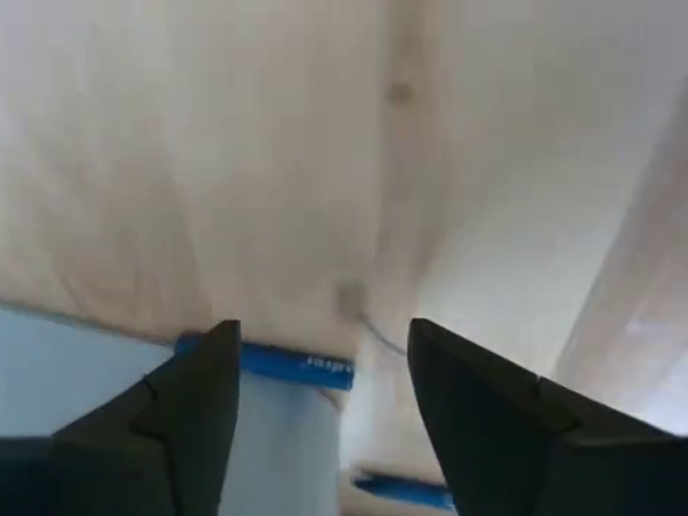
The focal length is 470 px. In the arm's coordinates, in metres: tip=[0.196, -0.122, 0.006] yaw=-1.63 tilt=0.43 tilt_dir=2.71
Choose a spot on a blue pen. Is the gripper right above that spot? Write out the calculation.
Blue pen: at (324, 371)
Spot straight below the gripper: (332, 305)
Gap right in the image ≈ -0.001 m
Gap up in the image ≈ -0.024 m
Image right, in the arm's axes = (cos(yaw), sin(yaw)) = (cos(-1.63), sin(-1.63)) = (-0.059, -0.998)
Image up, in the arm's axes = (-sin(yaw), cos(yaw)) = (0.998, -0.059)
Move = gap right × image right + gap up × image up = -0.001 × (-0.059, -0.998) + (-0.024) × (0.998, -0.059) = (-0.024, 0.002) m
Target = tip + move = (0.196, -0.122) + (-0.024, 0.002) = (0.172, -0.120) m
Distance to move = √((-0.024)² + 0.002²) = 0.024 m
Lined up (within 0.02 m)? 0.024 ≥ 0.02, so no
